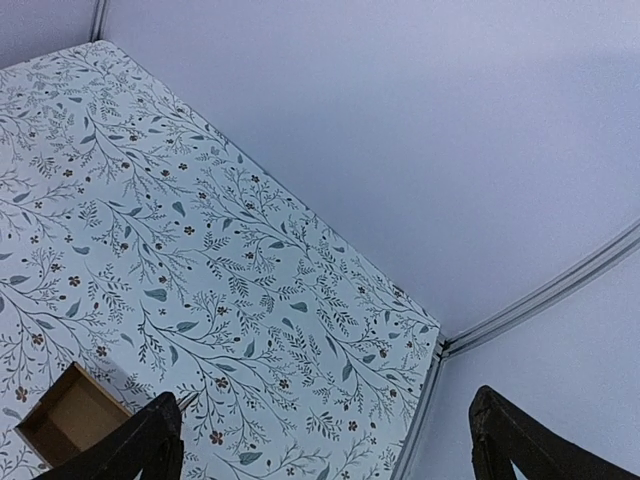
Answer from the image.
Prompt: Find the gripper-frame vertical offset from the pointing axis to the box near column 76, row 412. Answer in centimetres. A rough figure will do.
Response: 22cm down

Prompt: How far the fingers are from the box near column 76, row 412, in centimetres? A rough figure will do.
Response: roughly 38cm

